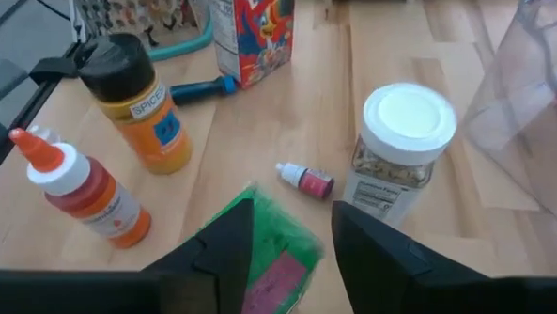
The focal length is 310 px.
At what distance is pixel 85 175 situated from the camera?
169 millimetres

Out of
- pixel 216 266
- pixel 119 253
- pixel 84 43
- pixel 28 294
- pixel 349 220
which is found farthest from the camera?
pixel 84 43

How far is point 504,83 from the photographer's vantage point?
0.256 metres

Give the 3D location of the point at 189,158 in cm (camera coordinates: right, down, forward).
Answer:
(-8.1, 0.1, 27.3)

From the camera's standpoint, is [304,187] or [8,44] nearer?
[304,187]

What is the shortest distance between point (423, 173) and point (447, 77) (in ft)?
0.692

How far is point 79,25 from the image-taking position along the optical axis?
388 mm

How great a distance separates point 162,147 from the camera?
0.238 m

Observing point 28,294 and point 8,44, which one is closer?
point 28,294

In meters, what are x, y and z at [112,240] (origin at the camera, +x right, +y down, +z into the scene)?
(-0.121, 0.060, 0.216)

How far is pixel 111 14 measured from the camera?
0.319m

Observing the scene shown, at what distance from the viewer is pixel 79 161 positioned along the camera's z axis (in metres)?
0.167

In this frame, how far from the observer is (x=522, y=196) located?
241 mm

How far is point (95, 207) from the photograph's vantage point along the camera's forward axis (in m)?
0.182

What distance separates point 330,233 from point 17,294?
0.214 m

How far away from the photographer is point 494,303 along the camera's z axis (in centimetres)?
4.0

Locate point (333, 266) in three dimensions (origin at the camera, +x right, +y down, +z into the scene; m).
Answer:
(0.039, 0.078, 0.218)

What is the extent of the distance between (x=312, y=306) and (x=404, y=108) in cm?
14.0

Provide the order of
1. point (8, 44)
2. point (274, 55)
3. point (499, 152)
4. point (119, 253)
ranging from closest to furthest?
point (119, 253), point (499, 152), point (274, 55), point (8, 44)

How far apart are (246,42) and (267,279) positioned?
0.759ft

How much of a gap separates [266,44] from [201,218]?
176 mm

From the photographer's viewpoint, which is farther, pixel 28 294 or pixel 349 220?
pixel 349 220

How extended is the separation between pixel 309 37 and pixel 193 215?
251 millimetres
